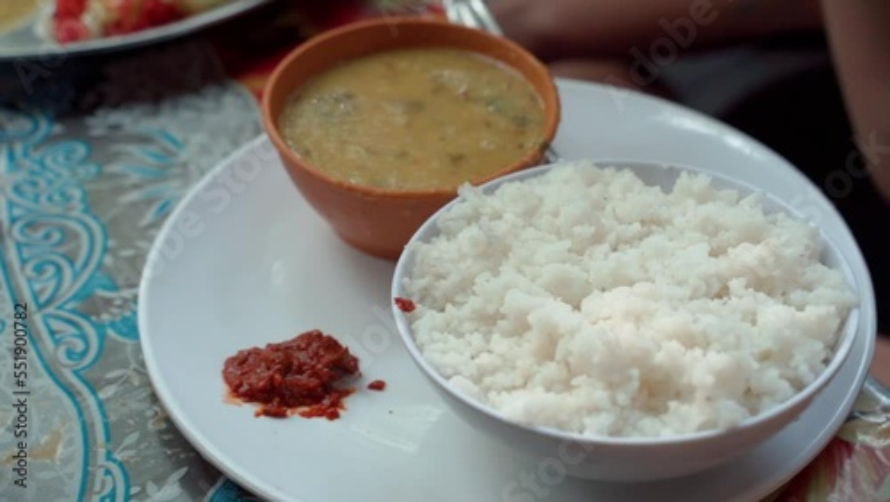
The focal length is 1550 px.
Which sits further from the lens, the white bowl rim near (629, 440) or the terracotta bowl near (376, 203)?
Looks like the terracotta bowl.

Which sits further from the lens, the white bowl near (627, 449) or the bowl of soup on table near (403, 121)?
Looks like the bowl of soup on table.

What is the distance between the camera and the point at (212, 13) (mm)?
671 mm.

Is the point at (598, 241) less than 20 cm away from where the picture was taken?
no

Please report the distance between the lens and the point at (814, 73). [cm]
It's about 73 cm away.

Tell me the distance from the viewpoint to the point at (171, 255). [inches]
Looks like 22 in.

